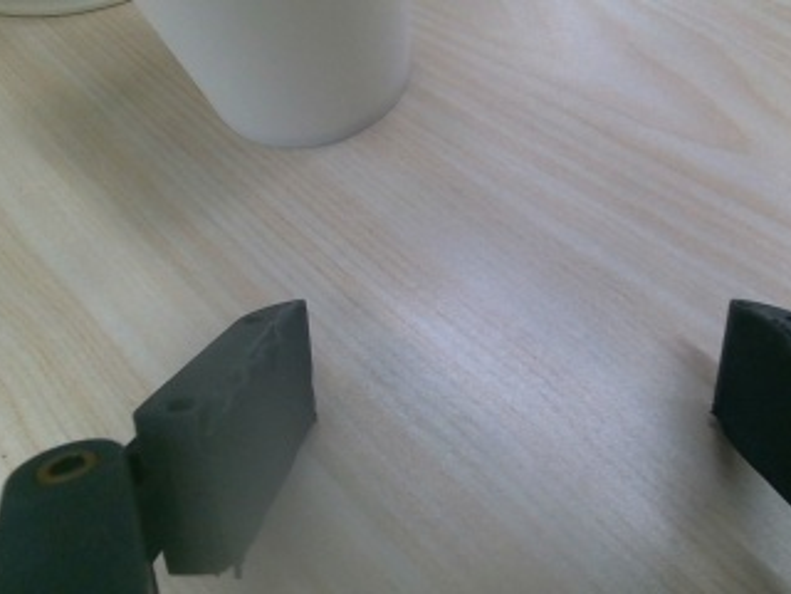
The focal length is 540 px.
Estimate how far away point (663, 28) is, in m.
0.155
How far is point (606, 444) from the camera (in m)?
0.104
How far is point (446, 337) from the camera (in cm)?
11.4
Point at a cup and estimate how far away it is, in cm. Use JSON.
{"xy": [297, 65], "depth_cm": 11.5}
